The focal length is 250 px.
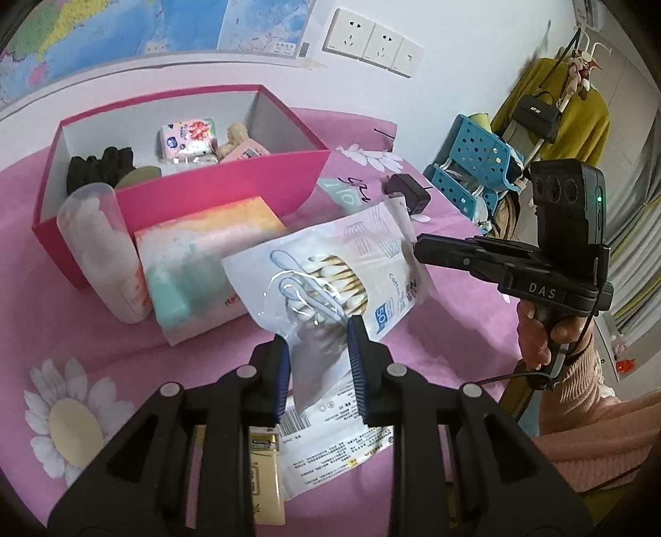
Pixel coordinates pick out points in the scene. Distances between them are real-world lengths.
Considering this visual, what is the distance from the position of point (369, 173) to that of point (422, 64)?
319 mm

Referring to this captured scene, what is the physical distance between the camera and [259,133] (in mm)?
312

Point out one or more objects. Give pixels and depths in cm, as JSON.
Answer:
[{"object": "yellow packet", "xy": [264, 474], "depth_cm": 11.0}, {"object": "tissue pack", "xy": [188, 134], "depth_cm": 25.8}, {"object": "open pink box", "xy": [231, 181], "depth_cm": 19.3}, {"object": "tissue box", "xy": [198, 264], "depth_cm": 16.2}, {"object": "flat printed packet", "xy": [330, 445], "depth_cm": 15.6}, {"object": "blue crate", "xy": [474, 165], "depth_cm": 66.4}]

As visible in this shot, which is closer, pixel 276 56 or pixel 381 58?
pixel 276 56

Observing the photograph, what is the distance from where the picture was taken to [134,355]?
0.505 feet

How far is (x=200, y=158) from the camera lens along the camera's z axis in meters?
0.278

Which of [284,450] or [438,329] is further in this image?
[438,329]

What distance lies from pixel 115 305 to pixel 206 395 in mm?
142

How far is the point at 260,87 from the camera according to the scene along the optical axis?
281 mm

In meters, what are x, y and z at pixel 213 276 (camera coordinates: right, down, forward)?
(-0.073, 0.010, 0.162)

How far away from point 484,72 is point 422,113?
301 millimetres

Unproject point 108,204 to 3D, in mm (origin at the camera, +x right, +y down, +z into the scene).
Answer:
(-121, -33, 105)

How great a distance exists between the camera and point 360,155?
1.462ft

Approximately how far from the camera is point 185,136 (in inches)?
10.07

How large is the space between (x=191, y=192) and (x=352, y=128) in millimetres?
397

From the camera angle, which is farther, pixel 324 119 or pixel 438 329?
pixel 324 119

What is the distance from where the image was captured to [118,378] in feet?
0.448

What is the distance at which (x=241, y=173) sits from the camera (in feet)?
0.632
